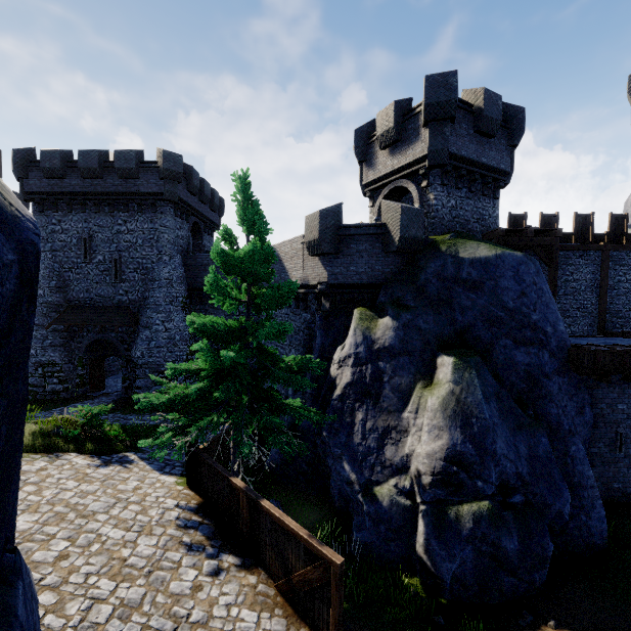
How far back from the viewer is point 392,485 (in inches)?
401

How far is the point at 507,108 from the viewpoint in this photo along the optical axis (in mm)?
16592

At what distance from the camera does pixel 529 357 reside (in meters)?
11.6

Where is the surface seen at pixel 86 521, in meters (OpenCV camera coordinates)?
(-5.47, 4.90, 7.81)

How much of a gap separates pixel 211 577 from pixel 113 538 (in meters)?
2.48

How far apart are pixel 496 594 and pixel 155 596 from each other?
27.0 feet

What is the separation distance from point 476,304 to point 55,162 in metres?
27.2

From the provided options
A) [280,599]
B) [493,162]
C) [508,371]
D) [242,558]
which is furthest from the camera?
[493,162]

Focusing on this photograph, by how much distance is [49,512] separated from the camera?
7.87m

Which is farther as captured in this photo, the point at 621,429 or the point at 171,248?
the point at 171,248

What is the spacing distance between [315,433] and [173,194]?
19.2 meters

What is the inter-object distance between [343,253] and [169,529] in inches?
448

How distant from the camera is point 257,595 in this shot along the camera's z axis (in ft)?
22.3

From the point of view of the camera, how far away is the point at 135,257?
2321 centimetres

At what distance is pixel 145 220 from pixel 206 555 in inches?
862

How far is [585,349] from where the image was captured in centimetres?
1202

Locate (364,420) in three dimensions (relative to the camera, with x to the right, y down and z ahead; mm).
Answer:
(1698, 3644, 11337)

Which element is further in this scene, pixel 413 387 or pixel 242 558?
pixel 413 387

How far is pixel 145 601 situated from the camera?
6.23 metres

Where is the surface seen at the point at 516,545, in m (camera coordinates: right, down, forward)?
(5.32, 6.08, 8.67)

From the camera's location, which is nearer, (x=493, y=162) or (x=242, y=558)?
(x=242, y=558)

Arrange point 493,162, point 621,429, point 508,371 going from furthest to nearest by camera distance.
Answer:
point 493,162
point 621,429
point 508,371

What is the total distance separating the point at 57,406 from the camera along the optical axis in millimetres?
21311
